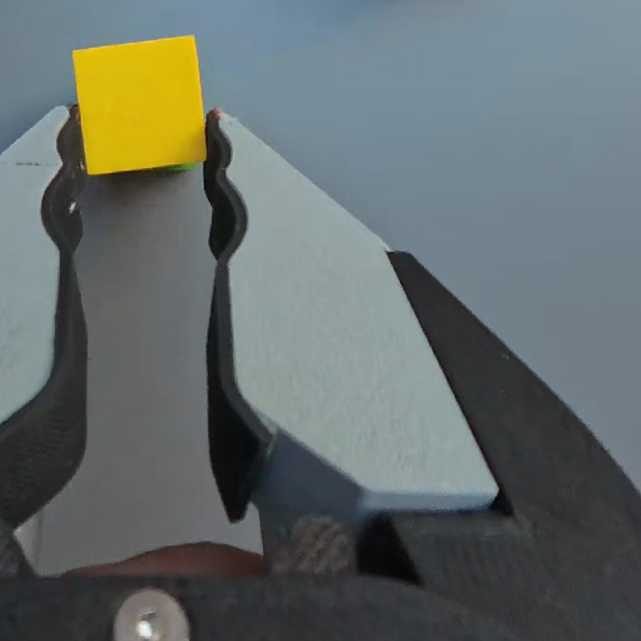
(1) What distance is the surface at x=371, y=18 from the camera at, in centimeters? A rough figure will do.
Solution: 18
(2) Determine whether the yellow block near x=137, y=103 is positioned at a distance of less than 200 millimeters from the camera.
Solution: Yes
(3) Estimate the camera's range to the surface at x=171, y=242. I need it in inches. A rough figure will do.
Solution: 7
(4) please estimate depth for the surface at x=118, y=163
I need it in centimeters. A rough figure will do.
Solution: 12
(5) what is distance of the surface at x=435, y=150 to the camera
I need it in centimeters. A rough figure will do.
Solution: 19
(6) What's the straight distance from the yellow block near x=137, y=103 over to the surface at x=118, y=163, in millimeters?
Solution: 13
